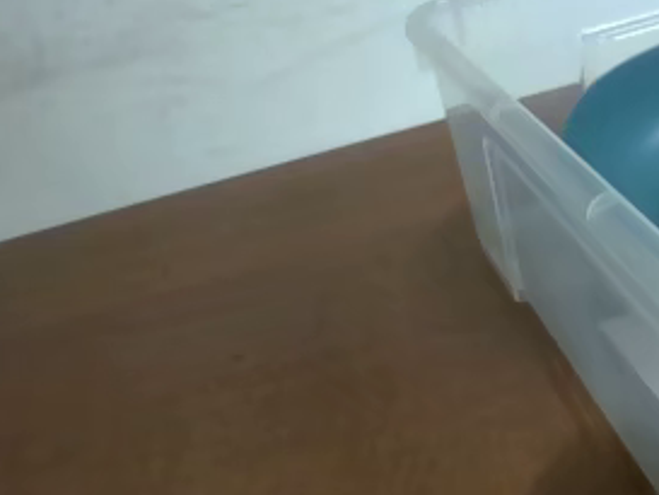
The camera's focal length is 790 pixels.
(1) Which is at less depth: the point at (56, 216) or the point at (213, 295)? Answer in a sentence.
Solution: In the depth comparison of the point at (56, 216) and the point at (213, 295), the closer one is the point at (213, 295).
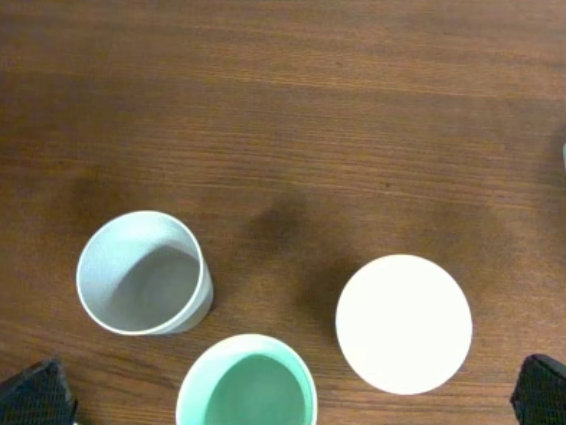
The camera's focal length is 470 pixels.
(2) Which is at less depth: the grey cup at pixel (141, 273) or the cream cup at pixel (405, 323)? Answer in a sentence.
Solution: In the depth comparison of the grey cup at pixel (141, 273) and the cream cup at pixel (405, 323), the closer one is the cream cup.
